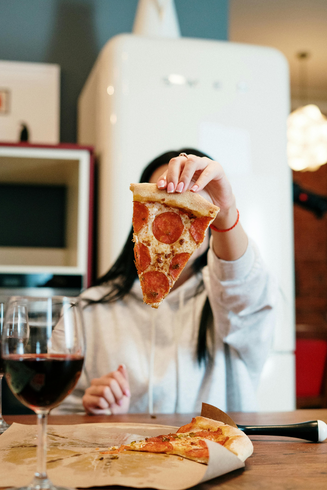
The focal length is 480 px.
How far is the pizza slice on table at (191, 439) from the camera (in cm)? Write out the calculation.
Endpoints: (124, 445), (243, 461)
Physical size ≈ 16.2 cm
Size in the image = √((243 − 124)² + (461 − 445)²) = 120 px
Depth = focal length × physical size ÷ size in the image = 480 × 16.2 ÷ 120 = 64.8 cm
